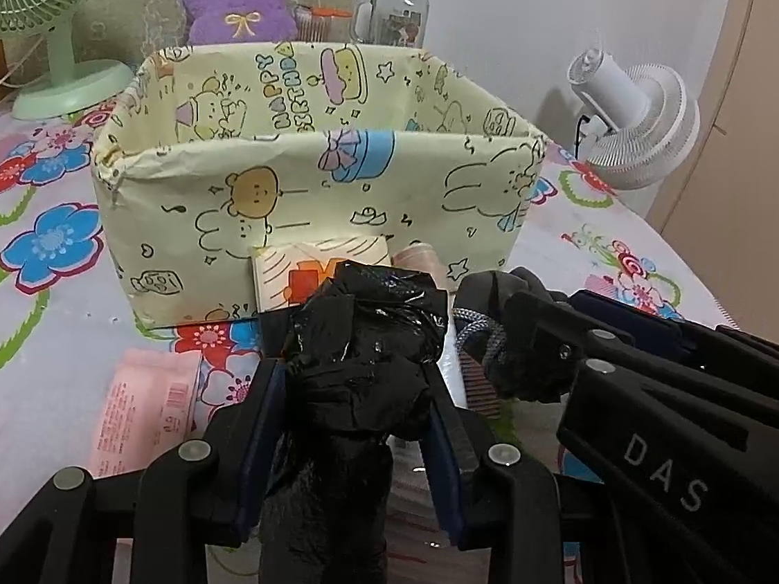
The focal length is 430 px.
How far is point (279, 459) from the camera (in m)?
0.102
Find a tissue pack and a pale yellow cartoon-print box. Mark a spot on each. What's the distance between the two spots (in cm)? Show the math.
Tissue pack: at (320, 263), depth ≈ 15.9 cm
Pale yellow cartoon-print box: at (217, 194), depth ≈ 15.0 cm
Gap in the image plane ≈ 4.5 cm
Depth gap = 15.9 - 15.0 = 0.9 cm
Total distance = √(gap in the image plane² + depth gap²) = √(4.5² + 0.9²) = 4.6 cm
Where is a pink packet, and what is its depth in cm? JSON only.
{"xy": [147, 401], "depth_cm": 15.8}
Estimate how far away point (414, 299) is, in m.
0.127
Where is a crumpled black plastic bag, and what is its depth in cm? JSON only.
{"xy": [348, 401], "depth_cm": 10.4}
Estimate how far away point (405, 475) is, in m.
0.126
